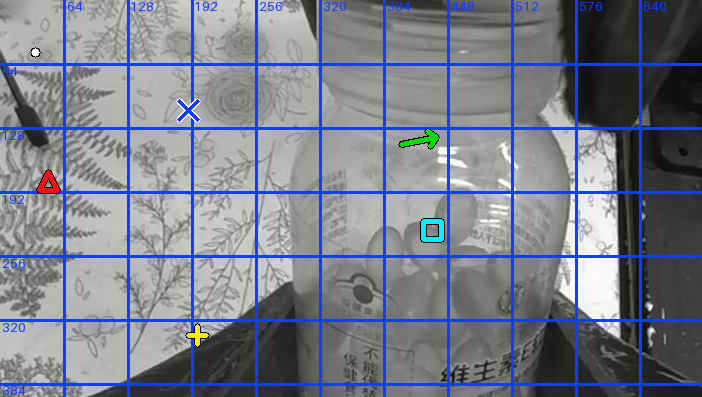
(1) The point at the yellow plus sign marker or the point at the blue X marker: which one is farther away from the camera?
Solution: The point at the blue X marker
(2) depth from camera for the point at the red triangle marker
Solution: 35.6 centimetres
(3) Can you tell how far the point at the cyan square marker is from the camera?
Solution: 9.3 centimetres
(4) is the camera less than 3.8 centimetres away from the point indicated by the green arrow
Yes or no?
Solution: No
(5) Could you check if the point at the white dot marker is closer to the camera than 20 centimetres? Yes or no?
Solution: No
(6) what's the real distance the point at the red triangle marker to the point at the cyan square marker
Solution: 31.6 centimetres
